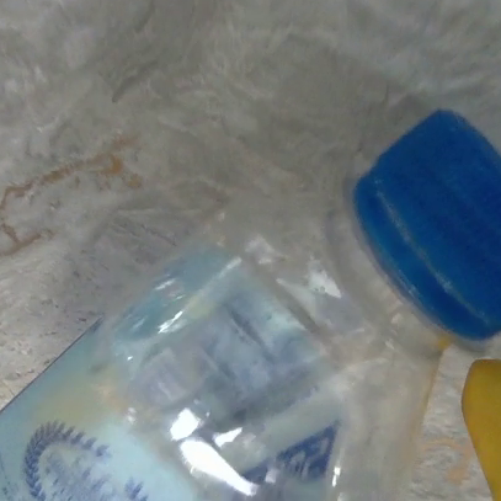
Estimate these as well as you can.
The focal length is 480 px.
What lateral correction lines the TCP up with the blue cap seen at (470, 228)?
0.047 metres to the right
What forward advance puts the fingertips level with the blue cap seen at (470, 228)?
about 0.013 metres
